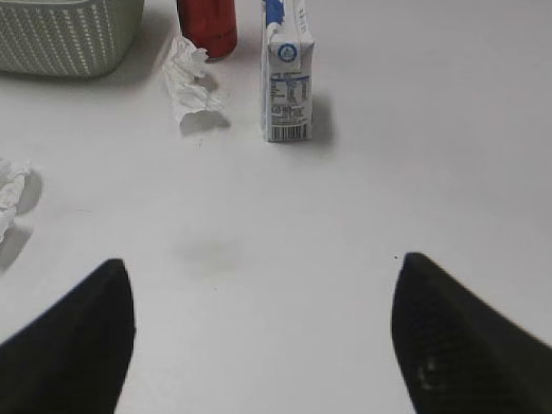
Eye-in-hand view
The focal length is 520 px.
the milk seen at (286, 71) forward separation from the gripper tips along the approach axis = 298 millimeters.
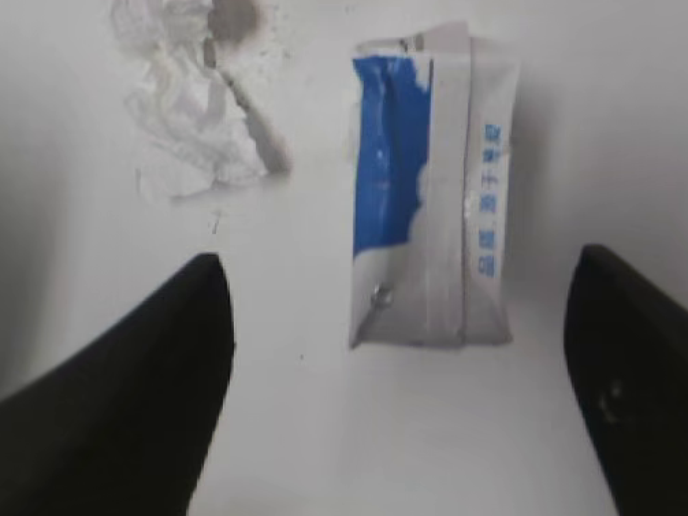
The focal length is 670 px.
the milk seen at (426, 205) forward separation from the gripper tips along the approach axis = 27 millimeters.
